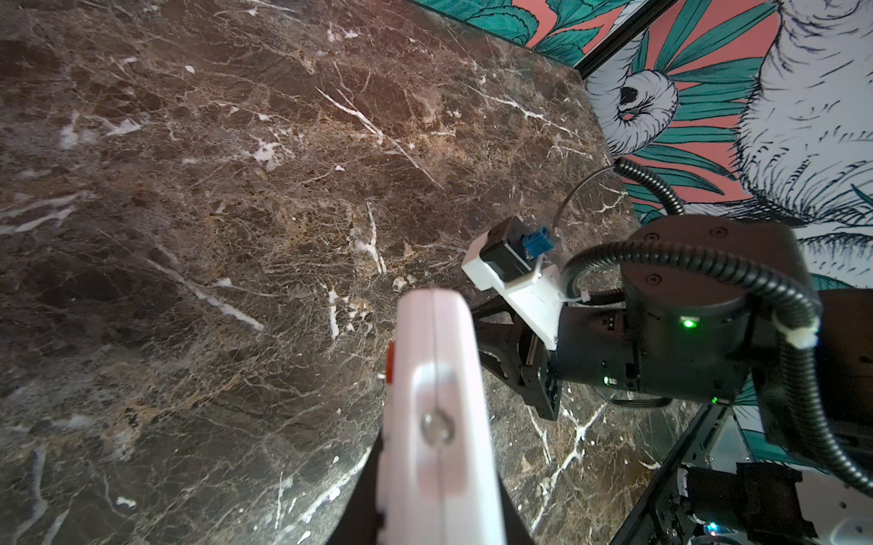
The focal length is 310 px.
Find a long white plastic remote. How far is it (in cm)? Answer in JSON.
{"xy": [438, 492], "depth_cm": 4.9}
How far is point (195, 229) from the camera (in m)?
0.225
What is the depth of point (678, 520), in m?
0.411
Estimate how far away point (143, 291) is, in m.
0.200
